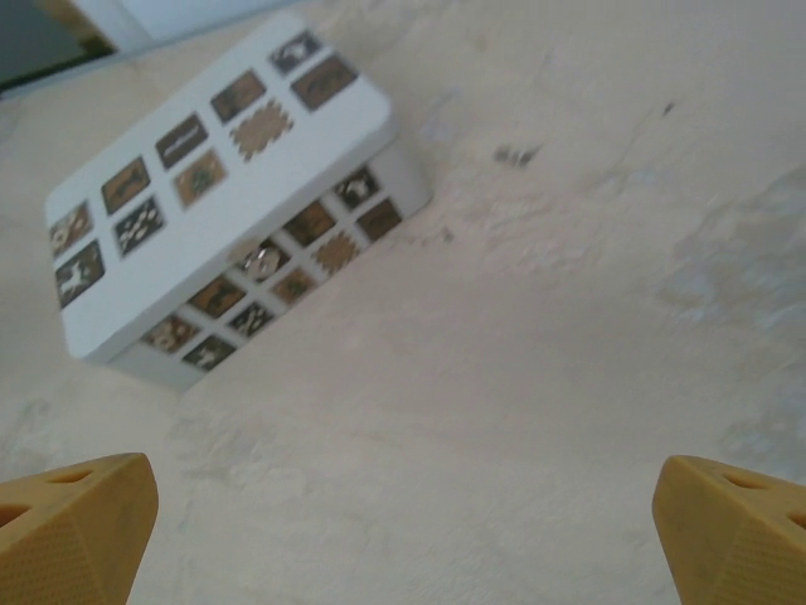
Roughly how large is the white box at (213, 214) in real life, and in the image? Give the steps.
Real size ≈ 24.3 cm
Opposite edges: (64, 331), (377, 88)
Size in the image = sqrt((377 - 64)^2 + (331 - 88)^2) = 396 px
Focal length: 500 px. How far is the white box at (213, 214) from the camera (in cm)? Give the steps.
Distance = focal length * real size / size in the image = 500 * 24.3 / 396 = 30.7 cm
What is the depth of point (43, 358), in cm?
43.4
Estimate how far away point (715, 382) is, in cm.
24.0
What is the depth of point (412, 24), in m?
0.453
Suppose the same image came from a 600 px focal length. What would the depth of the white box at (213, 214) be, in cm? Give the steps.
Distance = focal length * real size / size in the image = 600 * 24.3 / 396 = 36.8 cm
